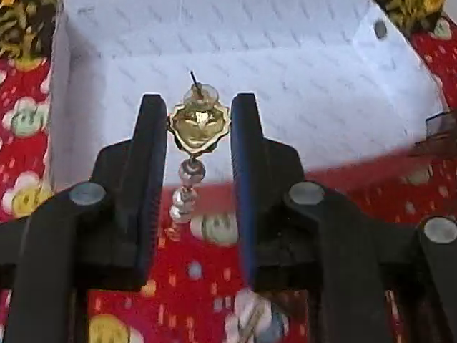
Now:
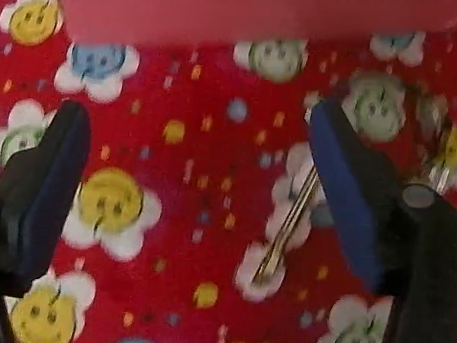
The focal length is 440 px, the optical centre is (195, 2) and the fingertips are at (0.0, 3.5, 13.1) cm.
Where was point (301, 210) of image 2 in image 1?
[247, 337]
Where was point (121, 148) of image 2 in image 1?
[110, 300]
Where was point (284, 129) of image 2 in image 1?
[231, 281]
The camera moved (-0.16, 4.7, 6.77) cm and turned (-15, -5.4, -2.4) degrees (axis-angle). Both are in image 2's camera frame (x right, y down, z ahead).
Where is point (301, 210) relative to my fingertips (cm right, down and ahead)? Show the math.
Same point in image 1: (247, 337)
Lens distortion: too large to triangulate
Estimated depth ≈ 16.1 cm
Right of the camera ≈ 4.3 cm
Down from the camera ≈ 8.4 cm
Offset = (right, down, depth) − fingertips = (4.3, 8.4, 16.1) − (0.0, 3.5, 13.1) = (4.3, 4.9, 3.0) cm
Between the fingers? no
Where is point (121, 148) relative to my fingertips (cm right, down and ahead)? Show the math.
Same point in image 1: (110, 300)
Lens distortion: too large to triangulate
Estimated depth ≈ 18.1 cm
Right of the camera ≈ -3.2 cm
Down from the camera ≈ 6.3 cm
Offset = (right, down, depth) − fingertips = (-3.2, 6.3, 18.1) − (0.0, 3.5, 13.1) = (-3.2, 2.8, 5.0) cm
Between the fingers? no
